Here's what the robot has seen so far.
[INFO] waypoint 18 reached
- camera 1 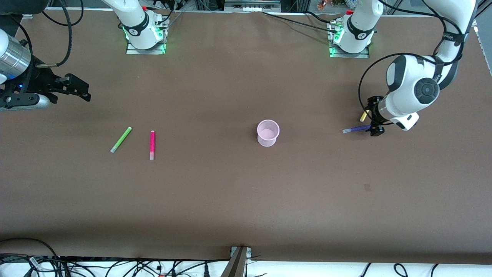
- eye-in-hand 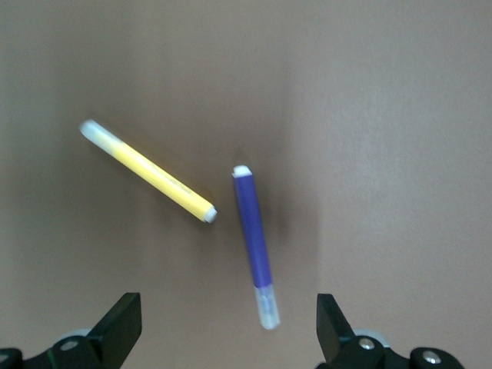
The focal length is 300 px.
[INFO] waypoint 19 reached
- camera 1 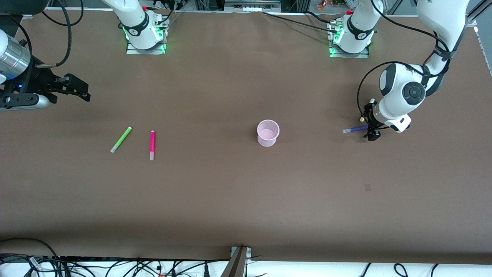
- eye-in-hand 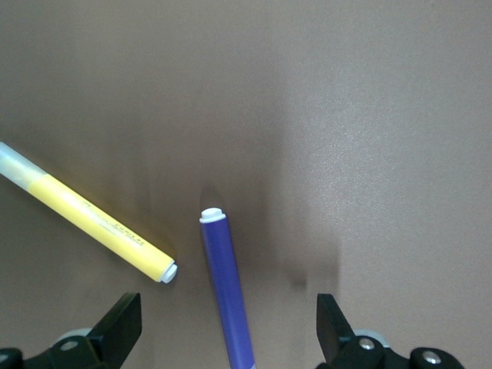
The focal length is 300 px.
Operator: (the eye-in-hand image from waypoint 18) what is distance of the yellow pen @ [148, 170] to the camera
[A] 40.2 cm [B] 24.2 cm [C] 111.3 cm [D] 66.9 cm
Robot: [B]
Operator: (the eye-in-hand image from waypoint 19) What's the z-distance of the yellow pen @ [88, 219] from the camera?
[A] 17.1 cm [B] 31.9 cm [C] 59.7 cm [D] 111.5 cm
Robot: [A]
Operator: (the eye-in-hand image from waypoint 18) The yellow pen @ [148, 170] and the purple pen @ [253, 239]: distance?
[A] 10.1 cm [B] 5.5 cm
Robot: [A]
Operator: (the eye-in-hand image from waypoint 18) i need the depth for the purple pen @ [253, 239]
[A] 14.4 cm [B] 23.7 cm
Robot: [B]
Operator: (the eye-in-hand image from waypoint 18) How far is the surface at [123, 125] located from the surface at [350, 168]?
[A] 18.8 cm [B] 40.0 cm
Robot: [A]
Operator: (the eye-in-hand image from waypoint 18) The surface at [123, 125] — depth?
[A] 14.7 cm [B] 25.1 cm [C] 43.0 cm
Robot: [B]
